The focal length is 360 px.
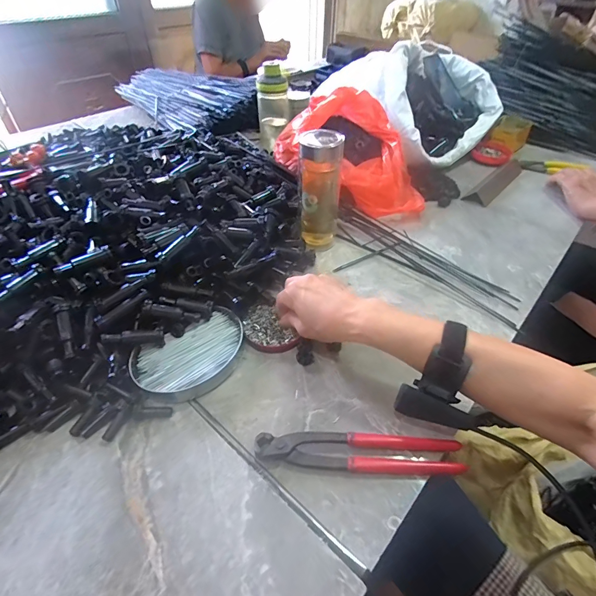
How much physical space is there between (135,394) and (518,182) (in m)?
0.829

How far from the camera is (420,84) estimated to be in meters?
0.861

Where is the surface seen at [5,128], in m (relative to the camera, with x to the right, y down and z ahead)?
(-1.201, -0.695, 1.488)

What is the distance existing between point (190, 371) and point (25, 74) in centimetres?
171.4

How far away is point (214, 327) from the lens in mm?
456

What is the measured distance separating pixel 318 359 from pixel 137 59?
189.6cm

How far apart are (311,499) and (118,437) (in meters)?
0.204

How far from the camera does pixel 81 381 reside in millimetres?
391

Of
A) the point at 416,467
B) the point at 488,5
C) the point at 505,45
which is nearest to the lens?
the point at 416,467

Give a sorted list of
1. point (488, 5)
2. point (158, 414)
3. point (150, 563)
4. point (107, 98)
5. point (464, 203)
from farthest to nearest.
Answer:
point (488, 5) → point (107, 98) → point (464, 203) → point (158, 414) → point (150, 563)

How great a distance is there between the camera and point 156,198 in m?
0.523

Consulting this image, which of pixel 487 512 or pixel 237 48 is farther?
pixel 237 48

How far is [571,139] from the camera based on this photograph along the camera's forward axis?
2.953 feet

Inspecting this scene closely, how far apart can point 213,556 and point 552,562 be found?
39.8 cm

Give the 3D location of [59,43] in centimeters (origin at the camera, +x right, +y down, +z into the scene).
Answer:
(-98.5, -105.1, 149.5)

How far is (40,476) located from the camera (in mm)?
341

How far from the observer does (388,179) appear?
66.1 centimetres

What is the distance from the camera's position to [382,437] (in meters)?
0.362

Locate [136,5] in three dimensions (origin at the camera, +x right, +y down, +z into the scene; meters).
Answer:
(-0.714, -1.293, 1.602)

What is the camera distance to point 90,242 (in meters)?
0.473

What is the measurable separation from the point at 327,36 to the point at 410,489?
276.3 centimetres

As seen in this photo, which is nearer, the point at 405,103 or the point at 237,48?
the point at 405,103

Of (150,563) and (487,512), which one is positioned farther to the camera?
(487,512)
